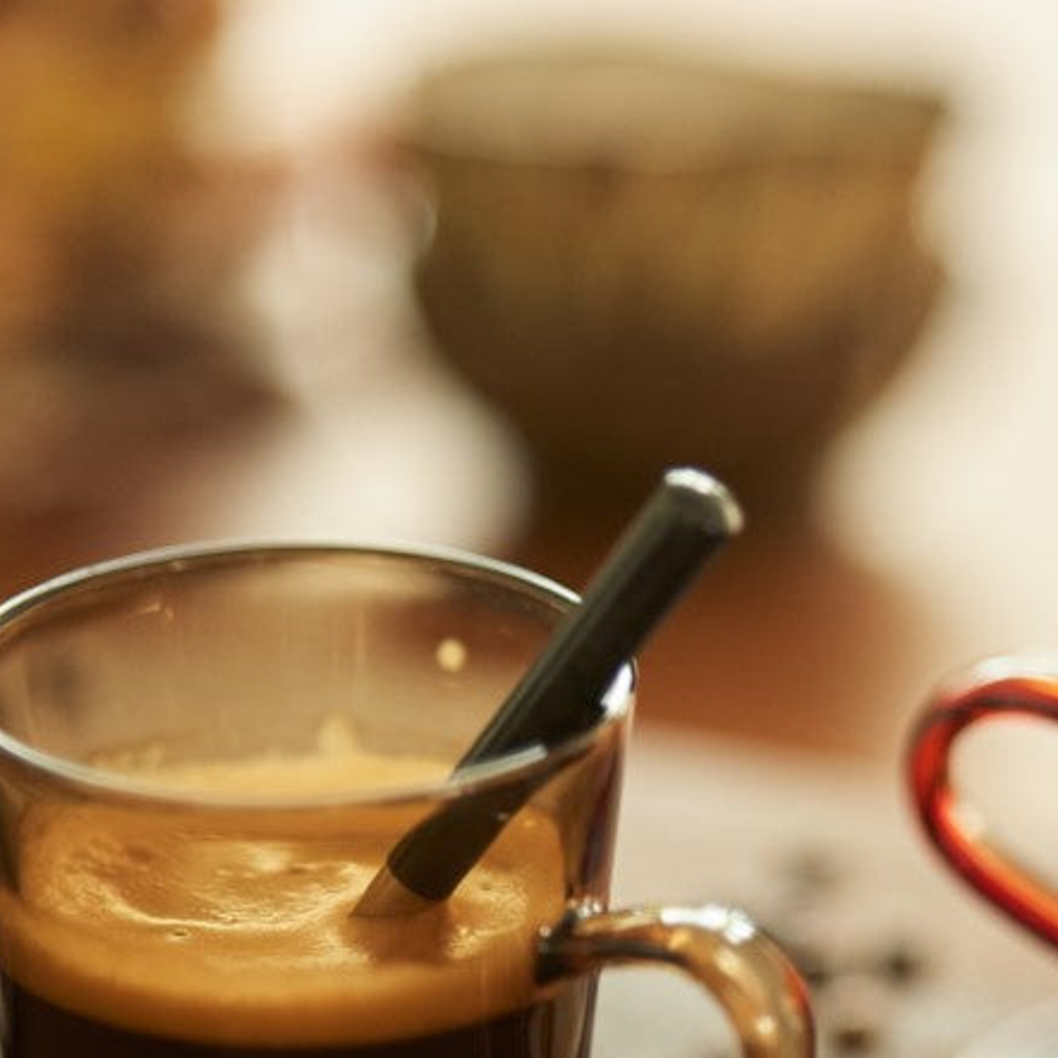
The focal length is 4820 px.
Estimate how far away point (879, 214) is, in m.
0.86
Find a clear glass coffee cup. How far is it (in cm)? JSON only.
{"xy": [288, 1018], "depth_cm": 47.6}
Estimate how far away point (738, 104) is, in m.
0.93
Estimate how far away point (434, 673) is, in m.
0.52
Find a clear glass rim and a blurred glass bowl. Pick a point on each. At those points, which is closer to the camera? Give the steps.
Clear glass rim: pixel (240, 561), depth ≈ 52.5 cm
Blurred glass bowl: pixel (669, 262), depth ≈ 85.2 cm
Compare the depths: 52.5 < 85.2
Closer: clear glass rim
